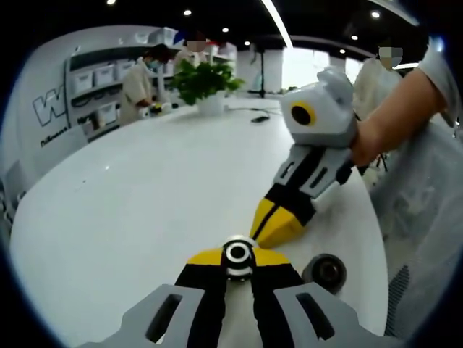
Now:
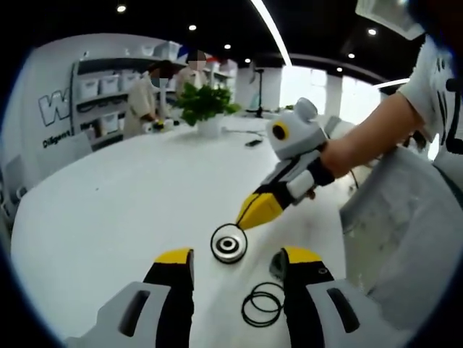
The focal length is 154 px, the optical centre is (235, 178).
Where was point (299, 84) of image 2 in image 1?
[301, 65]
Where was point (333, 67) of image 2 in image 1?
[336, 49]
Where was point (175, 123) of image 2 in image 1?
[174, 106]
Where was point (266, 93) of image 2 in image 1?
[268, 75]
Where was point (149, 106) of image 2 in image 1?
[145, 91]
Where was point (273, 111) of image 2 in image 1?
[276, 92]
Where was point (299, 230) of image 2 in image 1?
[332, 221]
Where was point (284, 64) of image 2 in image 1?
[285, 46]
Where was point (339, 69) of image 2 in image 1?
[342, 51]
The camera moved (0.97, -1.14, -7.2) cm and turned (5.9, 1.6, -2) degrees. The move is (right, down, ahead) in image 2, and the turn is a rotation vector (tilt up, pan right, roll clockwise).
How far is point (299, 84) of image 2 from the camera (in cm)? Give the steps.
Same point in image 1: (301, 65)
Lens distortion: too large to triangulate
Depth ~ 392.1 cm
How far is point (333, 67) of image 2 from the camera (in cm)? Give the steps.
Same point in image 1: (336, 49)
Lens distortion: too large to triangulate
Depth ~ 325.7 cm
